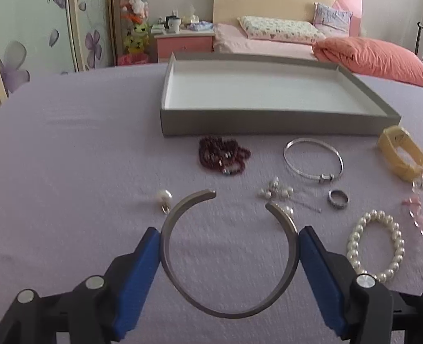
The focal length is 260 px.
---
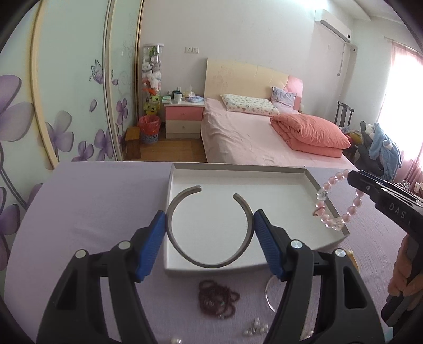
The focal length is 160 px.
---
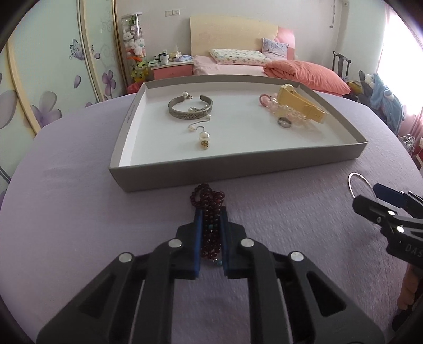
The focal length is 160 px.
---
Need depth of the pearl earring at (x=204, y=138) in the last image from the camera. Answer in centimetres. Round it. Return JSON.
{"answer_cm": 17}
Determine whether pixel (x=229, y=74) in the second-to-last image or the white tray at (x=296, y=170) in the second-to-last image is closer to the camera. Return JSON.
{"answer": "white tray at (x=296, y=170) in the second-to-last image"}
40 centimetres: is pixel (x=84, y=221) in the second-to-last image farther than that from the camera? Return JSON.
{"answer": false}
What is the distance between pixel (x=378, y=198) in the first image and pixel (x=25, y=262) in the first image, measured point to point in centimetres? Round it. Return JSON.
{"answer_cm": 33}
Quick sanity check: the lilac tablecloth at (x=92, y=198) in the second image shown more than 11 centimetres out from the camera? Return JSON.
{"answer": true}
